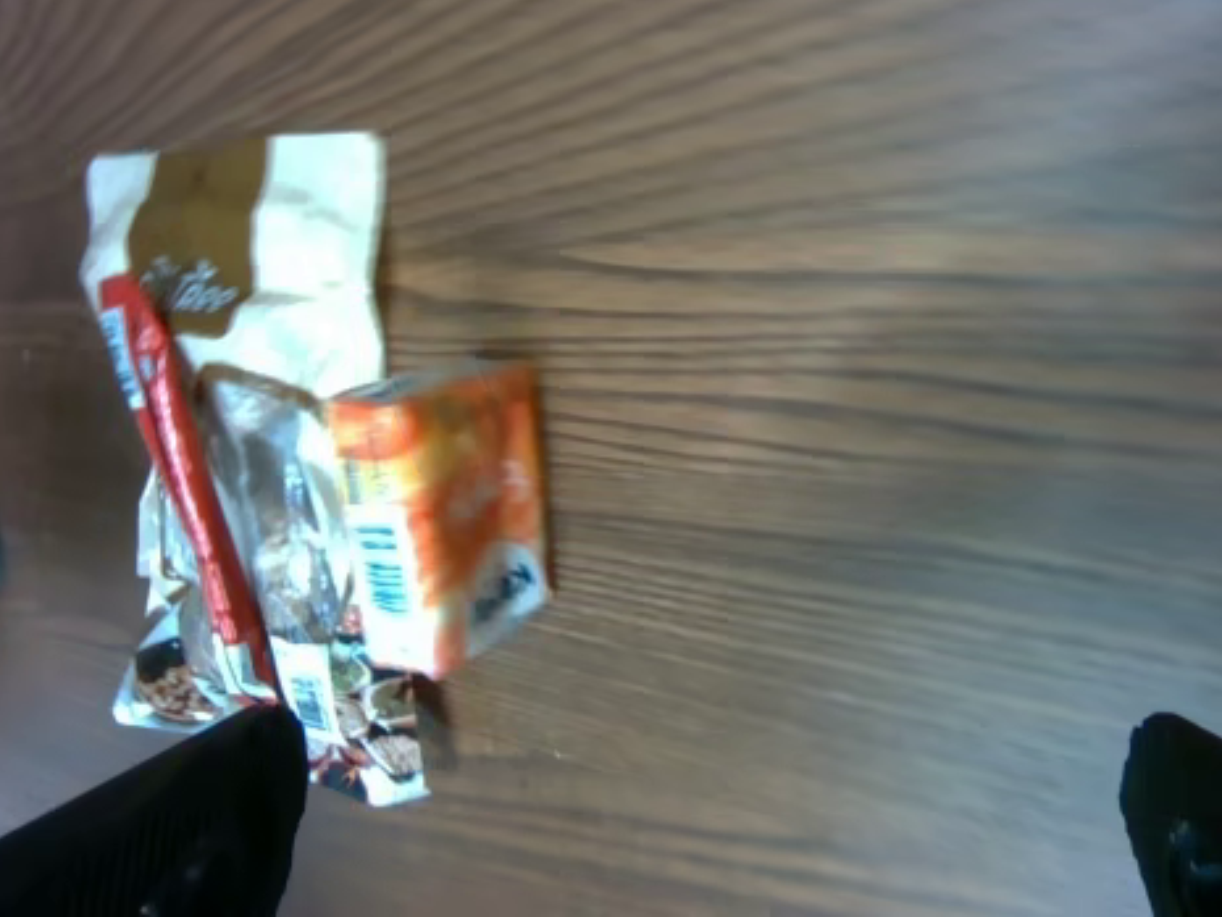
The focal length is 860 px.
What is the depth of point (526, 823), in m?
0.30
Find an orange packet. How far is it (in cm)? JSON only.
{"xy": [432, 432], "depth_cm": 20.4}
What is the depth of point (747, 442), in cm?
21.1
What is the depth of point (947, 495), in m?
0.19
